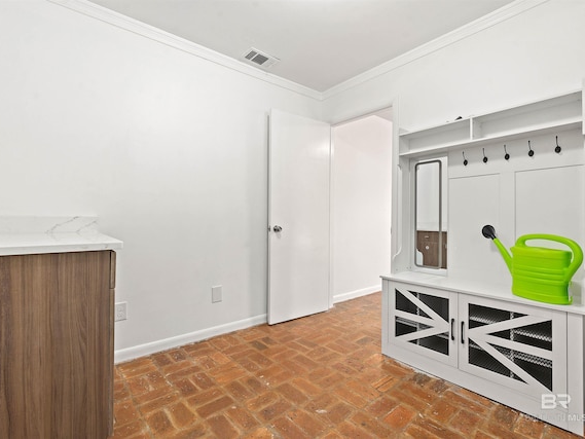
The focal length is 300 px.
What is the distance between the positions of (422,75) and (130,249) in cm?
267

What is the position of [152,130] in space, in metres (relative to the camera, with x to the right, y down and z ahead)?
(-1.06, -0.68, 2.27)

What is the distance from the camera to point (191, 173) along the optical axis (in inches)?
97.5

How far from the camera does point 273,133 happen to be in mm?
2864

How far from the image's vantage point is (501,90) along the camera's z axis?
2144 mm

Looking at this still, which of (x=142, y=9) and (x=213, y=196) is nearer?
(x=142, y=9)

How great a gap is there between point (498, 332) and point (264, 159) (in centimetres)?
223

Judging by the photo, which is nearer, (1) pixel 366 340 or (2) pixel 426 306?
(2) pixel 426 306

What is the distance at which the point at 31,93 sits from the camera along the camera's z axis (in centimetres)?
180

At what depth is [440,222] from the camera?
7.94 ft

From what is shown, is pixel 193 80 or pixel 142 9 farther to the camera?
pixel 193 80

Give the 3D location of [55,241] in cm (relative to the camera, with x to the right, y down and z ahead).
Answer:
(-107, 10, 132)

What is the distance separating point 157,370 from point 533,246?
8.42 feet

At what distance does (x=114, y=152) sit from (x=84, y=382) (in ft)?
4.89

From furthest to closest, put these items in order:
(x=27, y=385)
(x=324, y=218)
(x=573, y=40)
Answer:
(x=324, y=218), (x=573, y=40), (x=27, y=385)

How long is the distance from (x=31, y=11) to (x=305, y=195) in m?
2.43

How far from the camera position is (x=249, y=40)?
2413mm

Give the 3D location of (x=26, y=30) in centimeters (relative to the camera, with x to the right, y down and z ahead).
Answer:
(-161, -114, 177)

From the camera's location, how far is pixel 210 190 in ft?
8.47

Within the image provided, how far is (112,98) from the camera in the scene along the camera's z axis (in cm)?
209

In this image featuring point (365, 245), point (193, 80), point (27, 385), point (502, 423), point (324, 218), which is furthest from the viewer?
point (365, 245)

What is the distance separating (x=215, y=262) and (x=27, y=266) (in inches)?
60.9

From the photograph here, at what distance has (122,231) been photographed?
2.13 metres
